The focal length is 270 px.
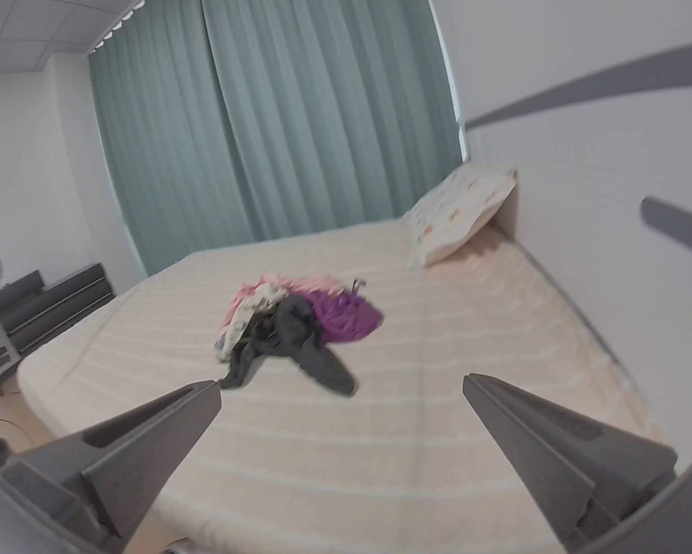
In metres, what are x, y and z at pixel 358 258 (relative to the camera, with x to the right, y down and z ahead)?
(0.048, -0.073, 1.060)

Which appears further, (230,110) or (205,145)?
(205,145)

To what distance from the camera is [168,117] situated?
1.78 m

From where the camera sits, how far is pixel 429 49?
4.140ft

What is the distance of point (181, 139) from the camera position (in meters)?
1.85

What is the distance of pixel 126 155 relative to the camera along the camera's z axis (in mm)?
2028

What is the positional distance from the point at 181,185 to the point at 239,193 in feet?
2.25

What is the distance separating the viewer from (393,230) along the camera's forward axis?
1278 mm

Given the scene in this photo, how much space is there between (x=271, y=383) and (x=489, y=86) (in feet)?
3.64

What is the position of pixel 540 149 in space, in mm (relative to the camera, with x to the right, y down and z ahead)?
(462, -285, 500)

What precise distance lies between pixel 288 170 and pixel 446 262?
1412 mm

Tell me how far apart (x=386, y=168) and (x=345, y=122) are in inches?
16.16

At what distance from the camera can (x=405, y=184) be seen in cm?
169.6

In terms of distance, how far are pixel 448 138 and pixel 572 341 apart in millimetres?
1506

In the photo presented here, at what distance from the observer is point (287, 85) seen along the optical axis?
1.52 meters

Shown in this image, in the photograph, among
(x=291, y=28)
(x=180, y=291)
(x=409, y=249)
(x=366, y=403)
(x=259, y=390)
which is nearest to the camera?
(x=366, y=403)

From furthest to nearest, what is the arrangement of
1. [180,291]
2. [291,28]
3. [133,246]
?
[133,246], [291,28], [180,291]

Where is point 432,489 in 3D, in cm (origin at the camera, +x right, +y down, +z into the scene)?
(11.0, 26.9, 28.3)

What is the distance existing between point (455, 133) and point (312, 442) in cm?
176.4

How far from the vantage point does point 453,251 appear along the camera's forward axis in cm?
82.9

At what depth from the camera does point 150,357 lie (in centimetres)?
68.8

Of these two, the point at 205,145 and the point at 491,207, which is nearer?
the point at 491,207

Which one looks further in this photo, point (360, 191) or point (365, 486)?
point (360, 191)
